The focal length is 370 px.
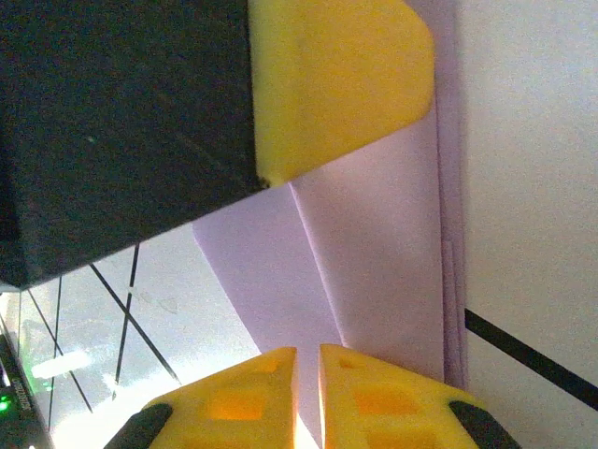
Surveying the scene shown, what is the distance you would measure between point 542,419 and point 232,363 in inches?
3.89

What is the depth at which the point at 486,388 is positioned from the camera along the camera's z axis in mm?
79

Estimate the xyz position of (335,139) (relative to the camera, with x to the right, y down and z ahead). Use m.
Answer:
(0.005, -0.012, 0.051)

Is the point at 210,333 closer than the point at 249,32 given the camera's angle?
No

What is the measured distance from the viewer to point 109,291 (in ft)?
0.68

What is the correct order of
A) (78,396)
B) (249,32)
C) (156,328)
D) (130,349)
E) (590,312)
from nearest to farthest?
1. (249,32)
2. (590,312)
3. (156,328)
4. (130,349)
5. (78,396)

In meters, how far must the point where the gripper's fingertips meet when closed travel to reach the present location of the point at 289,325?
0.02

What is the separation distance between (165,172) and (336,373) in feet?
0.17

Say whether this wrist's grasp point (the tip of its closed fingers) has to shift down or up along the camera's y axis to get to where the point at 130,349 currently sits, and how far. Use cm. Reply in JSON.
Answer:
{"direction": "down", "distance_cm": 3.0}

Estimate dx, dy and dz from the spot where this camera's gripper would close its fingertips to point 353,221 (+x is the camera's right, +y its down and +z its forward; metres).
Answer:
(0.012, -0.036, 0.005)

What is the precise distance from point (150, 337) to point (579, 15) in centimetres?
19.0

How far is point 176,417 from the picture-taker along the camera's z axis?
0.06 meters

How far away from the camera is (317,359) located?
0.11 meters

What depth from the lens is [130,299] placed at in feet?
0.62

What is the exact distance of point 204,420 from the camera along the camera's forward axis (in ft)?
0.20

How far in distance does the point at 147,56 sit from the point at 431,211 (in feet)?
0.21

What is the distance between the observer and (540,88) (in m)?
0.07

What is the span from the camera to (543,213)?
0.07 meters

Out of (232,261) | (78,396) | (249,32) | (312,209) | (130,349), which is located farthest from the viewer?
(78,396)

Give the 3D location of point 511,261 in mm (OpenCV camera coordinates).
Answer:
(43, 7, 74)

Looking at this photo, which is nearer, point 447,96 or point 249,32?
point 249,32

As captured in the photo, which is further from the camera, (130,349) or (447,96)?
(130,349)

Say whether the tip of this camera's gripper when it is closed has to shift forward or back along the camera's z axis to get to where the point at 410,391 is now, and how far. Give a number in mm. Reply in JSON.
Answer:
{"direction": "back", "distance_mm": 25}

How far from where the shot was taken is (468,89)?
77 mm

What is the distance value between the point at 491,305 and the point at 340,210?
4.3cm

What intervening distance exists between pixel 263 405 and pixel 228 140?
1.83 inches

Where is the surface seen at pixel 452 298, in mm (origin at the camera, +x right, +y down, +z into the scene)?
(34, 16, 82)
